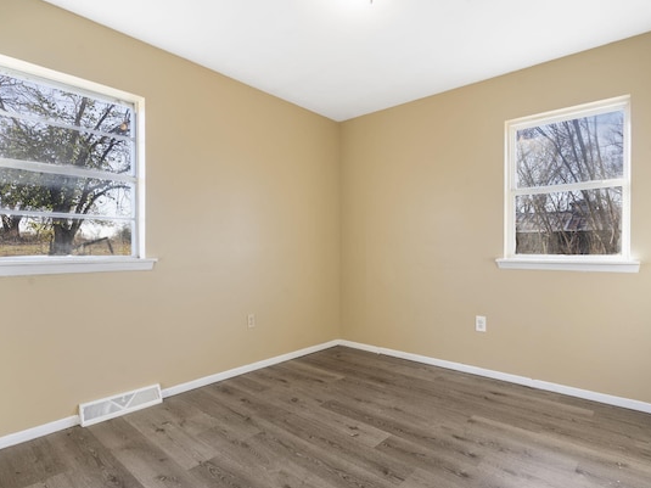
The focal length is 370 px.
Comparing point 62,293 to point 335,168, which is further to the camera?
point 335,168

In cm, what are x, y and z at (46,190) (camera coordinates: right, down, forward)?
(-169, -32, 238)

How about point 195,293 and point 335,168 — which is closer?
point 195,293

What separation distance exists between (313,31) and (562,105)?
1900 mm

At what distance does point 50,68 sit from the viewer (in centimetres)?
233

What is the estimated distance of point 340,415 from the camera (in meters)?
2.42

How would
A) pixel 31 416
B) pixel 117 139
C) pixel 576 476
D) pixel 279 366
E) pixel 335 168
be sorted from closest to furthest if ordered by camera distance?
pixel 576 476, pixel 31 416, pixel 117 139, pixel 279 366, pixel 335 168

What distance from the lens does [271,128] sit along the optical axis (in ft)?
11.7

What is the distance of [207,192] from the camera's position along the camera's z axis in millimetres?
3060

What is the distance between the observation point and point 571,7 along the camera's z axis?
2150 mm

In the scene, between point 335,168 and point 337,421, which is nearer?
point 337,421

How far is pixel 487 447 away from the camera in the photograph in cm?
199

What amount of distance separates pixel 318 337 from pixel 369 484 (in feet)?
7.59

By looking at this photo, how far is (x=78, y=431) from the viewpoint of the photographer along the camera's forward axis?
230 centimetres

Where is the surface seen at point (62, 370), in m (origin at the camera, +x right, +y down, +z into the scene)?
(-1.58, 0.77, 2.33)

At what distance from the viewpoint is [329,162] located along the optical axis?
13.7 ft

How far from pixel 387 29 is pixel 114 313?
259cm

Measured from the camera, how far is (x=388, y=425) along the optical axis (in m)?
2.28

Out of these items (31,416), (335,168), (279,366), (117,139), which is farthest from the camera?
(335,168)

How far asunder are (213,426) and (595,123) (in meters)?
3.35

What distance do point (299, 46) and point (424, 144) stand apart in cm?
145

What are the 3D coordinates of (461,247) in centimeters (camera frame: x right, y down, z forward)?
(122, 3, 325)

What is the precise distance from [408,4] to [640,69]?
1.65 m
